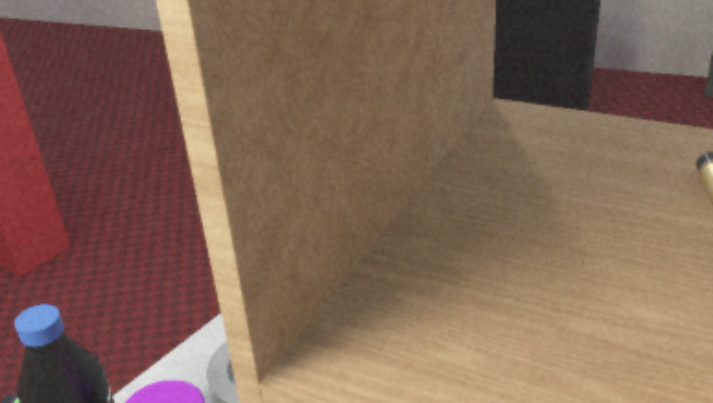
Point (x=96, y=372) is how far from the camera?
0.60 m
Estimate how far from the lens point (x=105, y=149) is.
2.60 m
Along the viewing direction, how far away is point (x=102, y=333)?
1.83 m
In the actual world, point (x=94, y=190) is how far from point (x=673, y=319)?
2.21 m
Compared with point (x=502, y=46), is point (x=673, y=319) closer to the camera?
Yes
Is the distance from the camera to point (x=94, y=190) smaller than the distance from the camera to point (x=23, y=389)?
No
Tell me the distance between point (x=105, y=149) and point (x=96, y=372).
2.10 m
Checking: how far is point (x=502, y=46) from point (x=102, y=333)?
1.36 m
